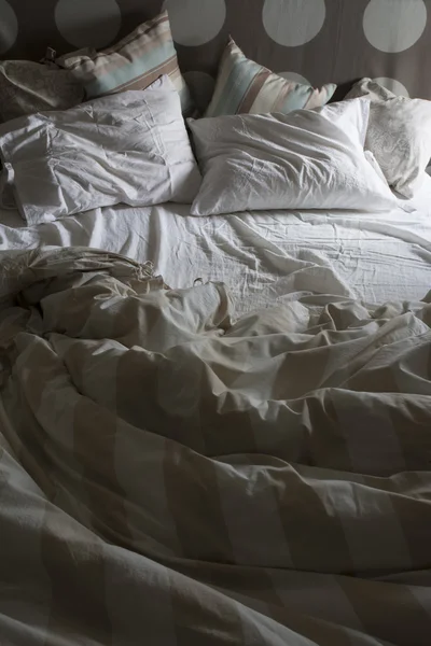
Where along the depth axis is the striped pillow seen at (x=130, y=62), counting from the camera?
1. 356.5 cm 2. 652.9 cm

1

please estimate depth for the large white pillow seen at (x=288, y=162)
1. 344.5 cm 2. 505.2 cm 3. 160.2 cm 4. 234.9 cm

1

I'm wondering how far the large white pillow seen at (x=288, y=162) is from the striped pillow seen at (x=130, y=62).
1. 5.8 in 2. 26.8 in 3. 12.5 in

2

